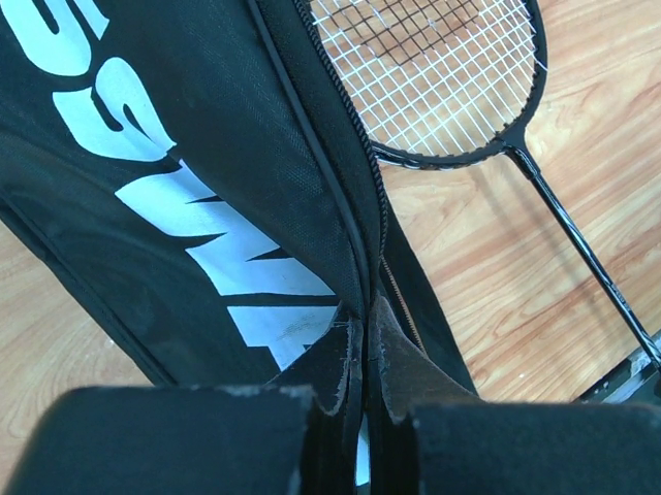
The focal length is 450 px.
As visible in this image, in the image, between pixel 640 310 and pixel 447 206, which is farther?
pixel 640 310

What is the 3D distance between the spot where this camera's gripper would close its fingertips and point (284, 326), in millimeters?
87

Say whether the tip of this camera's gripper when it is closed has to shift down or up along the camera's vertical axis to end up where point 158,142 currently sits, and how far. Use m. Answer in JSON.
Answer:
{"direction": "up", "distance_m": 0.066}

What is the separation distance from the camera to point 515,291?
0.918 feet

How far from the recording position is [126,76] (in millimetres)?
206

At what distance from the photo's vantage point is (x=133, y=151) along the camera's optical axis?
8.29 inches

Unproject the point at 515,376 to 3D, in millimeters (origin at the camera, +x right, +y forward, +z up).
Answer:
(120, 279, -84)

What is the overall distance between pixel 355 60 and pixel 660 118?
9.72 inches

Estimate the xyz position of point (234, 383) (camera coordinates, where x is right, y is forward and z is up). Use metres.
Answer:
(-0.047, 0.227, -0.068)

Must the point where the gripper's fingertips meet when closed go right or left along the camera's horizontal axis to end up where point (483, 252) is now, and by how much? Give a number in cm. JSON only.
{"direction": "right", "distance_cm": 8.5}

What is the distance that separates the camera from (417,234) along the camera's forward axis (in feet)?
0.861

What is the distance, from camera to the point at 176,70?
0.198 metres

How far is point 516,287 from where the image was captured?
280 mm

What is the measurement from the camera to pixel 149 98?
205 mm

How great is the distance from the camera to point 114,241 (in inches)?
8.37

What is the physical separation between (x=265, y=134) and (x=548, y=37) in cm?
22.7

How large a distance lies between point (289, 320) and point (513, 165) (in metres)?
0.175

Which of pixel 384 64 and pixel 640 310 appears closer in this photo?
pixel 384 64

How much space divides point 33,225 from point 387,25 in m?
0.211

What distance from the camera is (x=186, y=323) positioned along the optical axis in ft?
0.725

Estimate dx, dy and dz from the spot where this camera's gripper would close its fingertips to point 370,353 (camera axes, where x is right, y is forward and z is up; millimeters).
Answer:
(-3, -54, -4)

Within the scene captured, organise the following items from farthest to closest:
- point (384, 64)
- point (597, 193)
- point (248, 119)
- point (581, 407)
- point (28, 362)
point (597, 193) → point (384, 64) → point (28, 362) → point (248, 119) → point (581, 407)

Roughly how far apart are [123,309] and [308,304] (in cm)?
8.6

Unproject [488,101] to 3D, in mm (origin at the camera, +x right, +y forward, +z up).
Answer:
(101, 278, 93)

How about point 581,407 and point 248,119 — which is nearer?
point 581,407

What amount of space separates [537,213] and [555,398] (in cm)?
12.5

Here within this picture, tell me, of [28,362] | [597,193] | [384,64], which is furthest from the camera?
[597,193]
